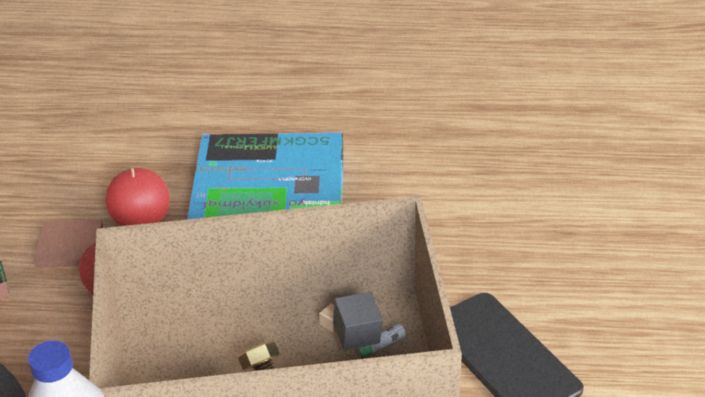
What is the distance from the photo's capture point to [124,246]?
1149 millimetres

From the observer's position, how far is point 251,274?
3.908 feet

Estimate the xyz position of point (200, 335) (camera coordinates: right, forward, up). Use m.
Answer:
(-0.146, 1.194, -0.131)

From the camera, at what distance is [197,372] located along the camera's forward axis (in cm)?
115.8

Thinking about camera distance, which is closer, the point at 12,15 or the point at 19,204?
the point at 19,204

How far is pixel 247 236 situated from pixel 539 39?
1.911 ft

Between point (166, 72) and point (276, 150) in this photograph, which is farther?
point (166, 72)

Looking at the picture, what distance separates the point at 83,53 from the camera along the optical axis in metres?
1.58

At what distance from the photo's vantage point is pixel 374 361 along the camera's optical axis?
1006 mm

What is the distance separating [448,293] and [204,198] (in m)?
0.28

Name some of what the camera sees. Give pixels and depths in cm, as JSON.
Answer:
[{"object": "phone", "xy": [508, 353], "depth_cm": 115.9}, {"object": "battery", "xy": [385, 340], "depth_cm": 116.7}, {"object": "cube", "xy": [357, 320], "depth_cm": 113.4}, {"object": "tile", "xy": [64, 242], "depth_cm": 129.1}]

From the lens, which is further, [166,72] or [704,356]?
[166,72]

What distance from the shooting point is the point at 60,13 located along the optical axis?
1652 mm

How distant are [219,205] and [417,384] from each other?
1.211 ft

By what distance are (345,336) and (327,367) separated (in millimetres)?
137

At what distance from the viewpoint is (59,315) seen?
122.4cm

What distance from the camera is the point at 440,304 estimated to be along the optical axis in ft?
3.49

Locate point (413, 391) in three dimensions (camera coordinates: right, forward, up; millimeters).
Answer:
(51, 1033, -160)
